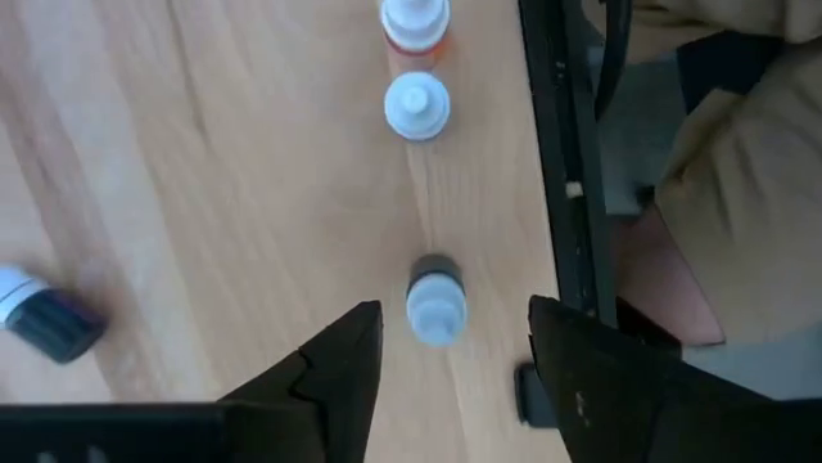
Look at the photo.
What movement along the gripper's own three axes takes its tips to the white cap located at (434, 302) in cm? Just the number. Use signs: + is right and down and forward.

-0.5, 0.0, 0.3

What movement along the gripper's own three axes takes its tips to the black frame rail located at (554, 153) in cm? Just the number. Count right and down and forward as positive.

3.6, -3.4, 4.3

